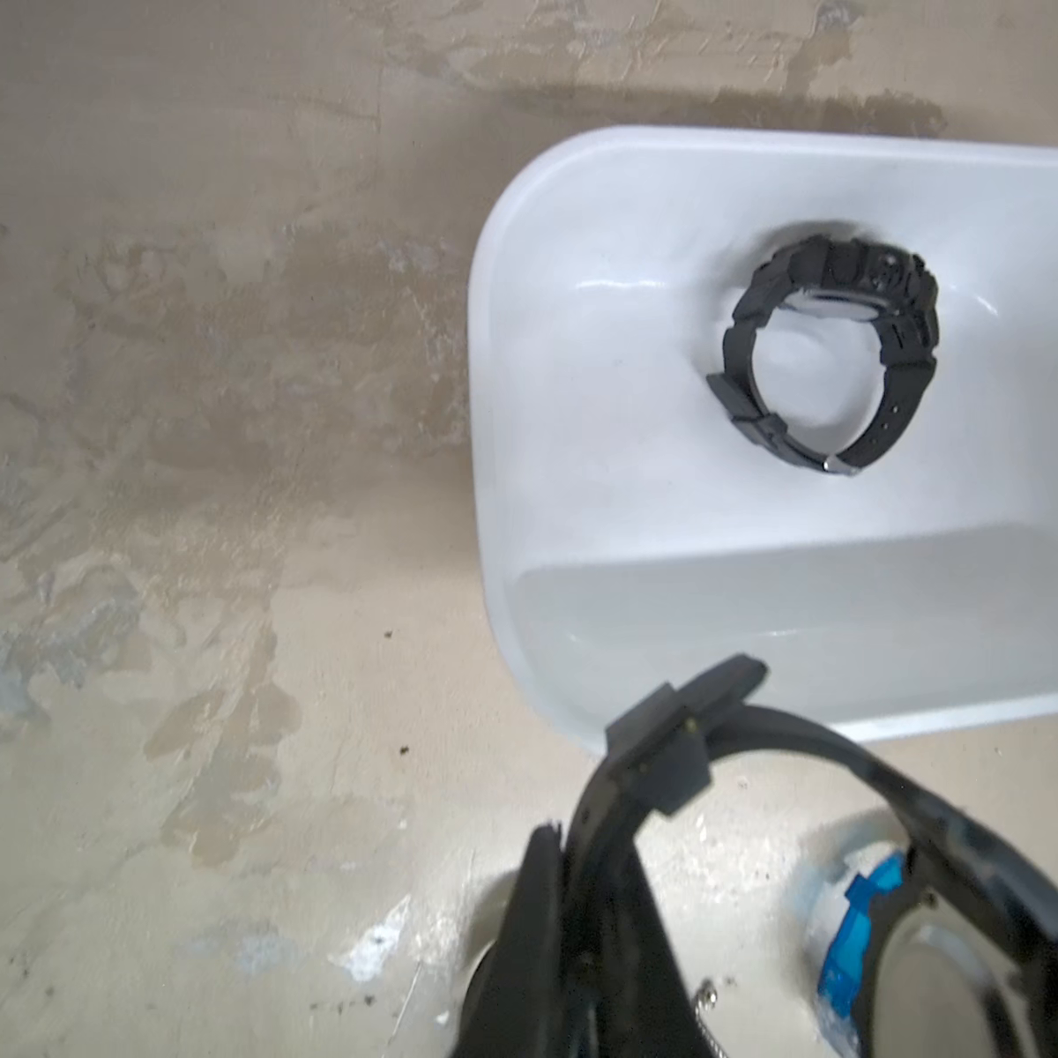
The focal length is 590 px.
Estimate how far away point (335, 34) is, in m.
0.215
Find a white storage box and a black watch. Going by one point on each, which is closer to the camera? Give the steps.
White storage box: pixel (1001, 578), depth ≈ 24.9 cm
Black watch: pixel (824, 277), depth ≈ 19.6 cm
Compare the depths: 19.6 < 24.9
Closer to the camera: black watch
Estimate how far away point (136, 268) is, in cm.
20.0
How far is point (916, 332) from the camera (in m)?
0.210
